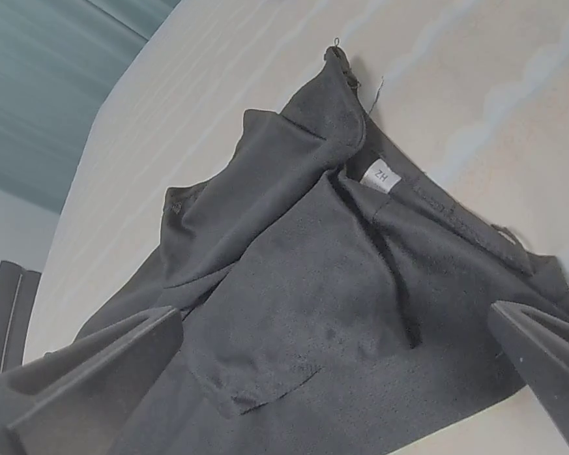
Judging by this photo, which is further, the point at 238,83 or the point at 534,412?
the point at 238,83

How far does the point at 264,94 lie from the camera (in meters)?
0.300

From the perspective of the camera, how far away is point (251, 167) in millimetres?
233

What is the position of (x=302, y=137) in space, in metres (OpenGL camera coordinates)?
(0.011, 0.055, -0.202)

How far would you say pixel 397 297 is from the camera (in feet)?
0.452

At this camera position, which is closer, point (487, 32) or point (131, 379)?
point (131, 379)

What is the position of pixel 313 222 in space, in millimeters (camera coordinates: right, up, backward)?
(15, 2, -184)

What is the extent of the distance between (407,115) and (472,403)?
0.472ft

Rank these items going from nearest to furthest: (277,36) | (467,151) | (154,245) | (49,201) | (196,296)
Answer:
(467,151) → (196,296) → (277,36) → (154,245) → (49,201)

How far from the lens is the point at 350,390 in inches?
5.50

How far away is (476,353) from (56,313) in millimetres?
768

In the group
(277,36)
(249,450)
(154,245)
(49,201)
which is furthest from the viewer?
(49,201)

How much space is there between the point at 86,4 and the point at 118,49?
0.280 meters

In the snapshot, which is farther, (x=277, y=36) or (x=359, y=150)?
(x=277, y=36)

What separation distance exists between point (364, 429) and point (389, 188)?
11.0 centimetres

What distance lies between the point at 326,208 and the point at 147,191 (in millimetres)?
340

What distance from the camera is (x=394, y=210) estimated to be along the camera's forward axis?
151 mm

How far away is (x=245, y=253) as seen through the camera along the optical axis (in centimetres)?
21.8

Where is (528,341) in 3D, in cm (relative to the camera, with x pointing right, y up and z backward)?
(5.6, -3.0, -6.9)

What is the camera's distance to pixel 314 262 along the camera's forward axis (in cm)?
17.8

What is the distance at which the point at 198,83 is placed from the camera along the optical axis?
0.458m

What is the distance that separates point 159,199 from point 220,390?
266mm

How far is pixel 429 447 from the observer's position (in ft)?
0.376
